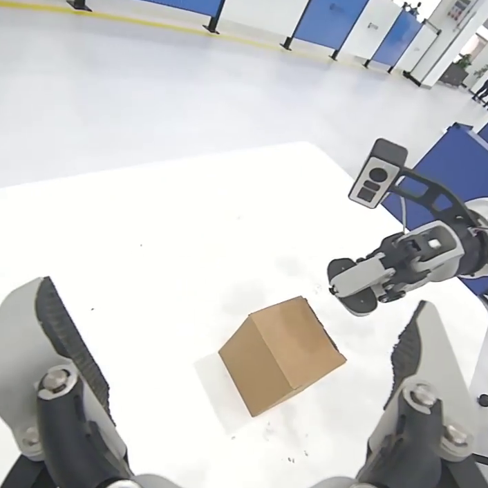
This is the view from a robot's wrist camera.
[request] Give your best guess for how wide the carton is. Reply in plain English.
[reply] Edge to edge, the carton spans 4.4 inches.
